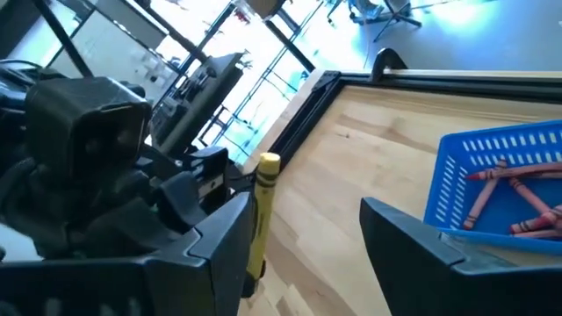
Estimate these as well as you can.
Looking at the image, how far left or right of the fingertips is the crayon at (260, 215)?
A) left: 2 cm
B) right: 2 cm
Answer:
A
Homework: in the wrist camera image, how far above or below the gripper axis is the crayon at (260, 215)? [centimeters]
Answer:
down: 1 cm
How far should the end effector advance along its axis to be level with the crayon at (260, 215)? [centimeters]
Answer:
1 cm
